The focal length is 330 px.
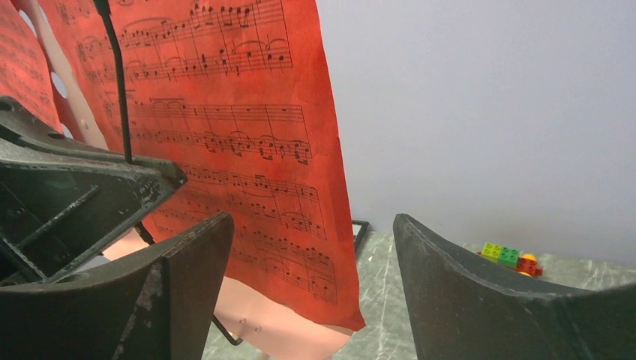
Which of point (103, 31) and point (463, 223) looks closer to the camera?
point (103, 31)

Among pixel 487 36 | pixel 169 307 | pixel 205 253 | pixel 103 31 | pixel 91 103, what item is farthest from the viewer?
pixel 487 36

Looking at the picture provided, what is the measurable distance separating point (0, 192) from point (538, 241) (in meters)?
0.80

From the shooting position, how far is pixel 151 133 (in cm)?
19.6

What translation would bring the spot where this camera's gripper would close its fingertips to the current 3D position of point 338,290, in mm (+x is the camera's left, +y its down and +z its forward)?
(-13, 39, 18)

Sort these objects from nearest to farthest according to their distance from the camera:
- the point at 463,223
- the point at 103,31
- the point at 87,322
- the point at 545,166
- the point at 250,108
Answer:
the point at 87,322
the point at 250,108
the point at 103,31
the point at 545,166
the point at 463,223

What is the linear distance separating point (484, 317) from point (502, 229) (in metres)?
0.73

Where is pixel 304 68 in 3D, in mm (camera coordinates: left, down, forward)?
(7, -41, 123)

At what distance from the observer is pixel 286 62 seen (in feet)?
0.41

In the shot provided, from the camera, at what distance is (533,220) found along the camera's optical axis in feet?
2.13

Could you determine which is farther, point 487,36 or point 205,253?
point 487,36

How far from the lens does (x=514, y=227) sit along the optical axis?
0.68 meters

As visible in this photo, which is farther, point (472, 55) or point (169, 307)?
point (472, 55)

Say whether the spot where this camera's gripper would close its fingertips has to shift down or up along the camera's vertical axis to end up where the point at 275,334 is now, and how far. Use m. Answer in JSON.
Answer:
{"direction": "down", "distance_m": 0.071}

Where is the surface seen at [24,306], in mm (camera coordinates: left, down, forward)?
(44, 19, 47)

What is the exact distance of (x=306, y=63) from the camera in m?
0.12

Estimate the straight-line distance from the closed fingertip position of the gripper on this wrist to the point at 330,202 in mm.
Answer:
13

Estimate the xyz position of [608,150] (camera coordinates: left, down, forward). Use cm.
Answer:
(-45.6, -4.5, 51.5)

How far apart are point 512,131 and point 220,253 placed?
1.922ft

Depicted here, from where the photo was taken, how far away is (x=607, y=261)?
62.4 centimetres

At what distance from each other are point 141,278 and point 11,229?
132mm

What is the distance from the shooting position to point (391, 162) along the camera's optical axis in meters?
0.73

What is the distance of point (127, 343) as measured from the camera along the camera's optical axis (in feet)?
0.23

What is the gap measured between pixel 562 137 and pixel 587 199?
0.444 feet

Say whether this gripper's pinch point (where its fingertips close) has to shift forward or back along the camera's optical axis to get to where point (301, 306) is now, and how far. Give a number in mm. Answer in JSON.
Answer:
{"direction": "forward", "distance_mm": 40}

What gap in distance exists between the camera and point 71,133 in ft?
0.91

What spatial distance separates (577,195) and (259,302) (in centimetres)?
62.2
